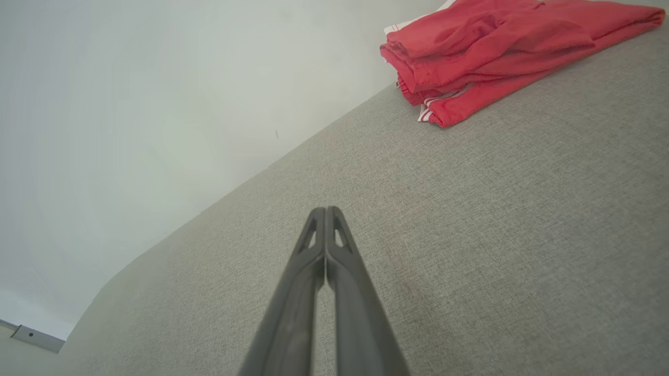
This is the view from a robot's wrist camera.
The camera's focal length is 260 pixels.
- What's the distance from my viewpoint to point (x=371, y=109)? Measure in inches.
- 15 inches
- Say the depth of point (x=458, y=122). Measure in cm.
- 25 centimeters
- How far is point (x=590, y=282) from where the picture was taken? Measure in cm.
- 12 centimeters
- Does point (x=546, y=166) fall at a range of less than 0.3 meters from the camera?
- yes
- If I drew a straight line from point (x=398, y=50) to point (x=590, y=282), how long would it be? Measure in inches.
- 11 inches
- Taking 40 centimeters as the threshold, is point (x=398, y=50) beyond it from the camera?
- no
